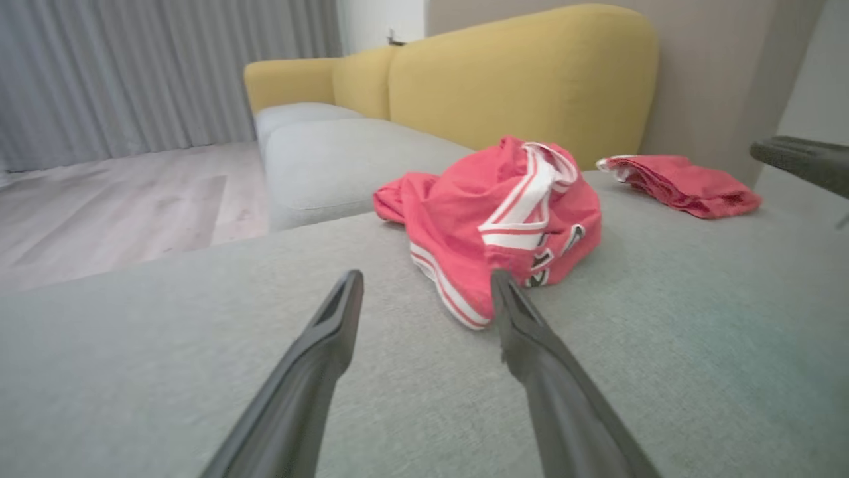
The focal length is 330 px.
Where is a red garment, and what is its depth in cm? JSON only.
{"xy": [504, 212], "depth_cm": 23.5}
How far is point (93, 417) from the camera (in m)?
0.175
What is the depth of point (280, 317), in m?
0.247
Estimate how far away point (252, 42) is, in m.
2.870
